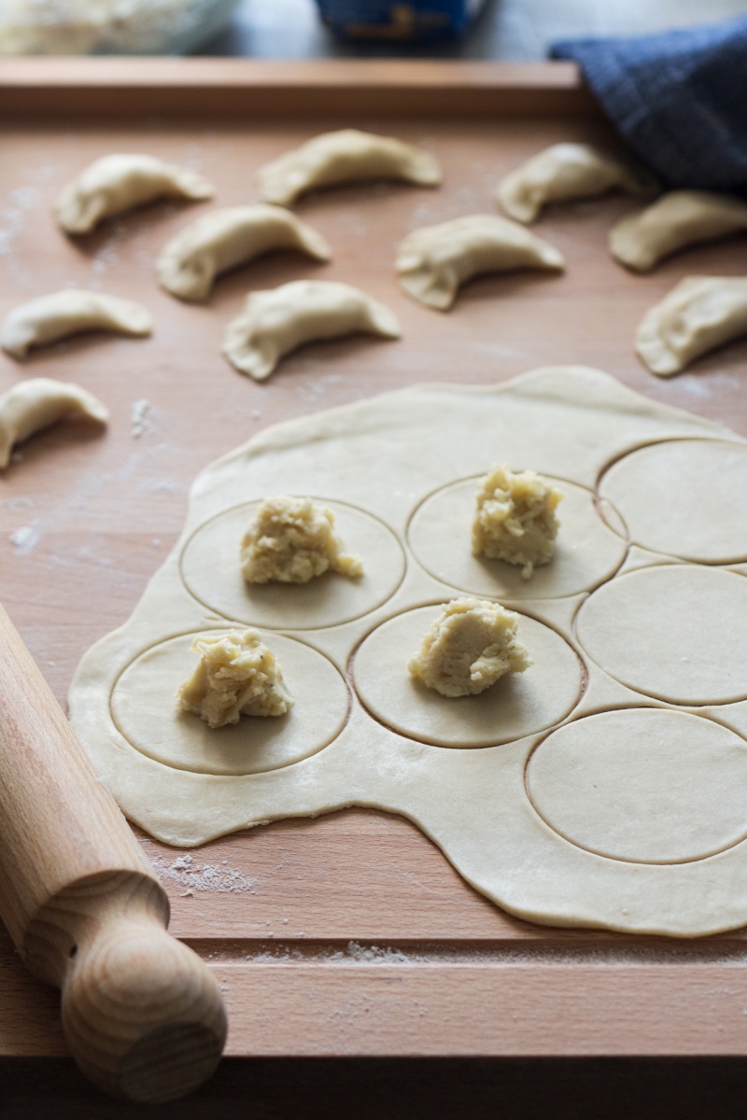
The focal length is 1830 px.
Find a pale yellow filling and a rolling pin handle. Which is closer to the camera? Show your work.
Pale yellow filling: at (470, 649), depth ≈ 66.7 cm
Rolling pin handle: at (140, 1010), depth ≈ 52.0 cm
Depths: 52.0 < 66.7
Answer: rolling pin handle
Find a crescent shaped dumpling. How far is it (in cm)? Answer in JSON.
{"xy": [345, 164], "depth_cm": 96.8}
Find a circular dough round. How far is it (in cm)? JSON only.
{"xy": [232, 740], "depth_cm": 65.7}
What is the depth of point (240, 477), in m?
0.770
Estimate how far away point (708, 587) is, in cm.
71.5
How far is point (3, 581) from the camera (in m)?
0.722
